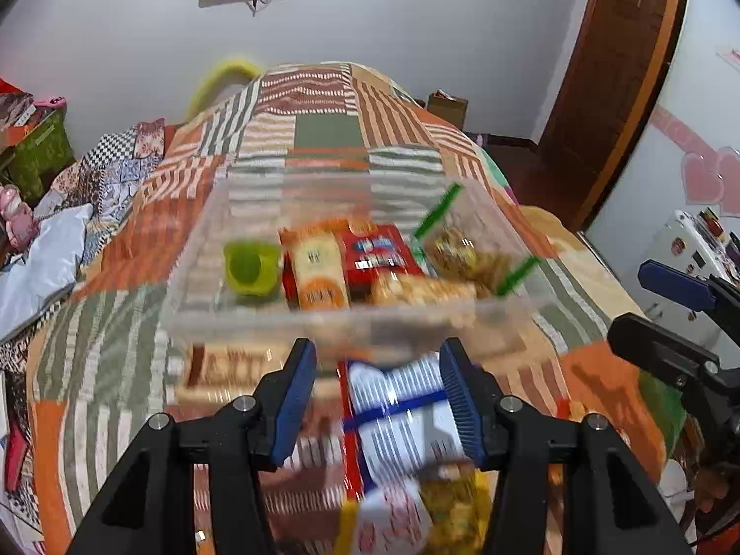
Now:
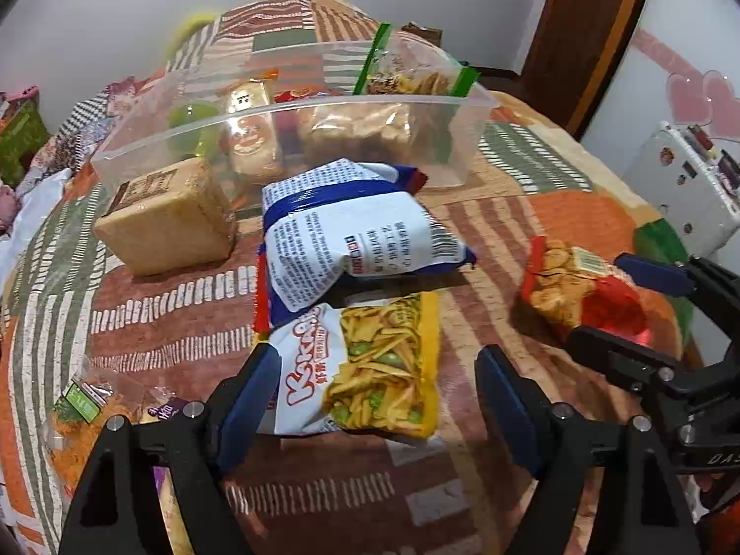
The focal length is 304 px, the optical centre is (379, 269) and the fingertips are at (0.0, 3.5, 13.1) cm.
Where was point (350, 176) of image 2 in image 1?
[431, 380]
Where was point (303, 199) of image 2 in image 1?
[393, 404]
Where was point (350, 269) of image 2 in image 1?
[432, 461]
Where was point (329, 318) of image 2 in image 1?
[410, 488]
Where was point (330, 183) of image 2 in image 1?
[416, 390]
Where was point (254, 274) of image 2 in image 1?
[339, 446]
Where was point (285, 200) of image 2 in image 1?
[377, 402]
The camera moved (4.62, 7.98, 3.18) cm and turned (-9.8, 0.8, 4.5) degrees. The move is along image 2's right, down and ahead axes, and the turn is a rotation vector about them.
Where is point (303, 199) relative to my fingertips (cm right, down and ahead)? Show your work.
Match in image 1: (393, 404)
Lens distortion: too large to triangulate
Depth by eye ≈ 13.4 cm
Right of the camera ≈ -3.5 cm
Down from the camera ≈ -3.2 cm
Offset = (right, down, depth) - fingertips = (-3.5, -3.2, 13.4) - (0.0, 3.5, 13.1) = (-3.5, -6.7, 0.3) cm
Would the fingertips close on that exact spot? no
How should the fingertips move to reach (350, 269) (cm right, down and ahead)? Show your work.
Match in image 1: (432, 461)
Lens distortion: too large to triangulate
Depth by eye ≈ 13.0 cm
Right of the camera = (x - centre x) × depth / focal length = (350 - 379) × 13.0 / 304 = -1.2 cm
Down from the camera = (y - centre y) × depth / focal length = (269 - 269) × 13.0 / 304 = 0.0 cm
Offset = (right, down, depth) - fingertips = (-1.2, 0.0, 13.0) - (0.0, 3.5, 13.1) = (-1.2, -3.5, -0.1) cm
Would the fingertips close on that exact spot? no
